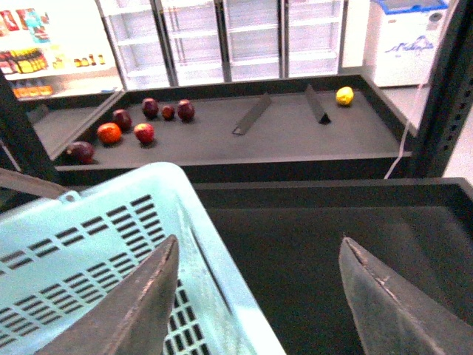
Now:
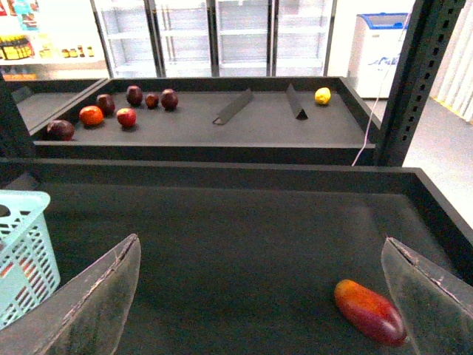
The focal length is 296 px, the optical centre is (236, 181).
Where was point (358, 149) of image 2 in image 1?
[393, 159]
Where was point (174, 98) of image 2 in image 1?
[191, 109]
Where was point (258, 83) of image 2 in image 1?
[275, 85]
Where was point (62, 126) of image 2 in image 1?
[82, 148]
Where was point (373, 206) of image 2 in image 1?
[413, 222]
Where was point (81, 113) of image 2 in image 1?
[99, 131]
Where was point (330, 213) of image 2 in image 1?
[368, 232]
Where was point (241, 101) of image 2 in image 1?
[259, 107]
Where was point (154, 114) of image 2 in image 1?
[172, 126]
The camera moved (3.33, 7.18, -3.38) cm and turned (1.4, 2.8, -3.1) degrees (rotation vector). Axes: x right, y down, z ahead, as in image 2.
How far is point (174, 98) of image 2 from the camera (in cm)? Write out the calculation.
In image 1: (191, 109)
Lens distortion: small
With the camera's turn undone = (191, 109) rotated by (-1.4, -2.8, 3.1) degrees = (180, 113)
Parallax in y = 113 - 98 = 15 px
Pixels from centre = 113 - 181 = -68 px
Depth = (focal length * move down - pixels from centre * move ahead) / parallax = (296 * 7.18 - (-68) * (-3.38)) / 15 = (2125.28 - 229.84) / 15 = 1895.44 / 15 = 126.4 cm
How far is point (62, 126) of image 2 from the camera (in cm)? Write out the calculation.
In image 1: (82, 148)
Lens distortion: small
With the camera's turn undone = (82, 148) rotated by (-1.4, -2.8, 3.1) degrees = (65, 146)
Parallax in y = 146 - 126 = 20 px
Pixels from centre = 146 - 181 = -35 px
Depth = (focal length * move down - pixels from centre * move ahead) / parallax = (296 * 7.18 - (-35) * (-3.38)) / 20 = (2125.28 - 118.3) / 20 = 2006.98 / 20 = 100.3 cm
